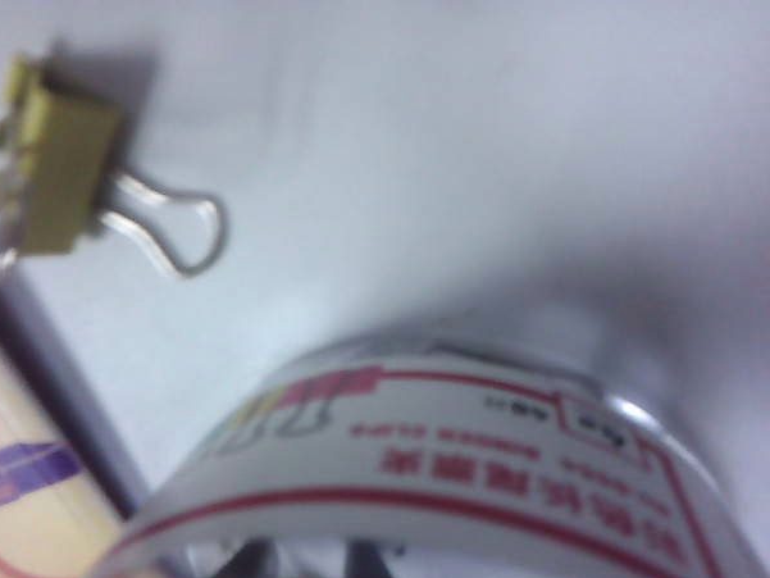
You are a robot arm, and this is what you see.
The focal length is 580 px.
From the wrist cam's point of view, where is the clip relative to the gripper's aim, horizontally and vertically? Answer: 3.3 cm left / 6.1 cm up
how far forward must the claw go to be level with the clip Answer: About 1.6 cm
